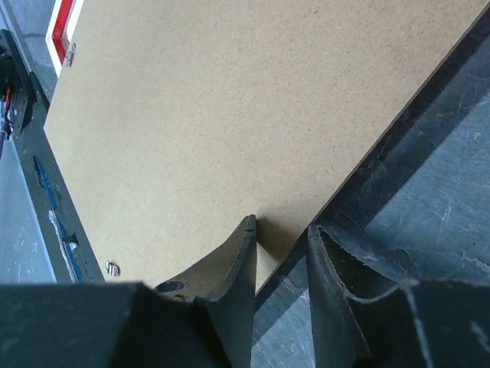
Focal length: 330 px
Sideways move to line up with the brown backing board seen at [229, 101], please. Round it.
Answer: About 3cm to the left.
